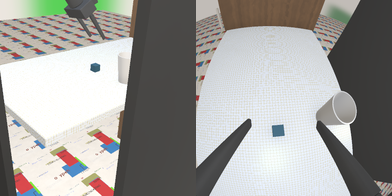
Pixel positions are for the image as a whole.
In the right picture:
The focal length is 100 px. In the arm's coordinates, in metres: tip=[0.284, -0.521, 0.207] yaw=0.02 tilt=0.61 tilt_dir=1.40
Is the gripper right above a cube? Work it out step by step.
Cube: pixel (278, 130)
Spot straight below the gripper: (277, 129)
Error right in the image ~ 0.002 m
Error up in the image ~ -0.003 m
Image right, in the arm's axes = (cos(yaw), sin(yaw)) = (cos(0.02), sin(0.02)) = (1.000, 0.020)
Image up, in the arm's axes = (-sin(yaw), cos(yaw)) = (-0.020, 1.000)
Move = error right * image right + error up * image up = 0.002 * (1.000, 0.020) + (-0.003) * (-0.020, 1.000) = (0.002, -0.003) m
New position = tip + move = (0.284, -0.521) + (0.002, -0.003) = (0.286, -0.524) m
Distance to move = sqrt(0.002**2 + (-0.003)**2) = 0.004 m
Lined up (within 0.02 m)? 0.004 < 0.02, so yes
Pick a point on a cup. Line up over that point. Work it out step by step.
Cup: pixel (341, 109)
Spot straight below the gripper: (277, 129)
Error right in the image ~ 0.173 m
Error up in the image ~ 0.052 m
Image right, in the arm's axes = (cos(yaw), sin(yaw)) = (cos(0.02), sin(0.02)) = (1.000, 0.020)
Image up, in the arm's axes = (-sin(yaw), cos(yaw)) = (-0.020, 1.000)
Move = error right * image right + error up * image up = 0.173 * (1.000, 0.020) + 0.052 * (-0.020, 1.000) = (0.172, 0.055) m
New position = tip + move = (0.284, -0.521) + (0.172, 0.055) = (0.456, -0.466) m
Distance to move = sqrt(0.172**2 + 0.055**2) = 0.181 m
Lined up before the move (within 0.02 m)? 0.181 >= 0.02, so no
